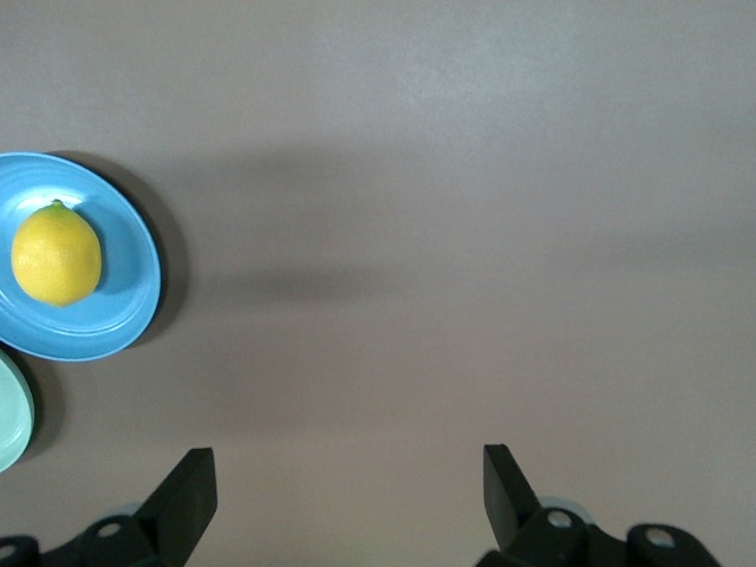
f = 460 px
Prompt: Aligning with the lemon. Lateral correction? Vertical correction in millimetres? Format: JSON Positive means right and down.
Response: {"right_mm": -253, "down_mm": -61}

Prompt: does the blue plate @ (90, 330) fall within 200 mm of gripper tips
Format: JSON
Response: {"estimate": false}

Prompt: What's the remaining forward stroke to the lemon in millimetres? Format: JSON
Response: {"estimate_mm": 218}

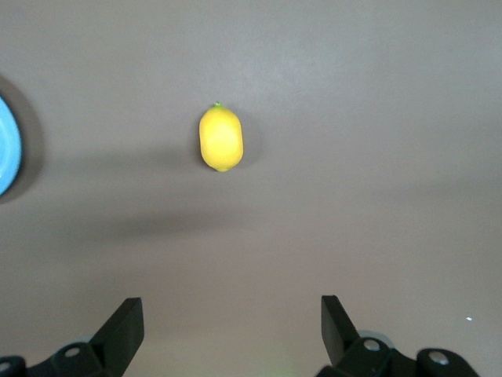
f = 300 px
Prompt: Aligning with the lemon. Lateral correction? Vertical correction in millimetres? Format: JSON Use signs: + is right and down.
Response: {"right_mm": -28, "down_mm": -105}

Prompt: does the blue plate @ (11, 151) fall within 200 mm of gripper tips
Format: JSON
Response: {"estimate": false}

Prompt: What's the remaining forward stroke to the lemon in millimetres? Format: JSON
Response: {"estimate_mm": 240}

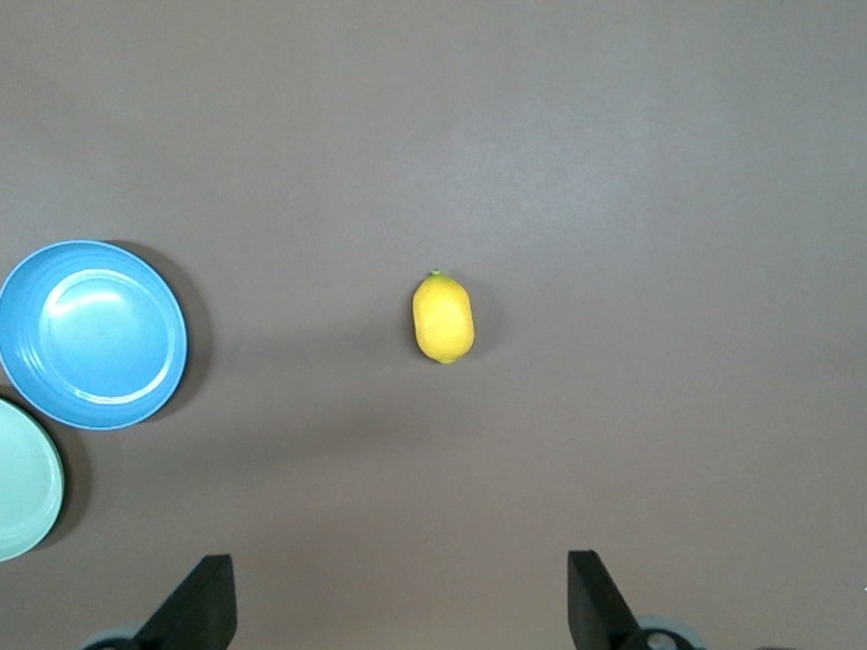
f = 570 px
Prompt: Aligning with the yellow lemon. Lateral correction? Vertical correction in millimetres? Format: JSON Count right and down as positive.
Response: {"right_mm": 19, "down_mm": -39}

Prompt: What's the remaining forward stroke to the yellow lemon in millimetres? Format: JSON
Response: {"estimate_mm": 389}

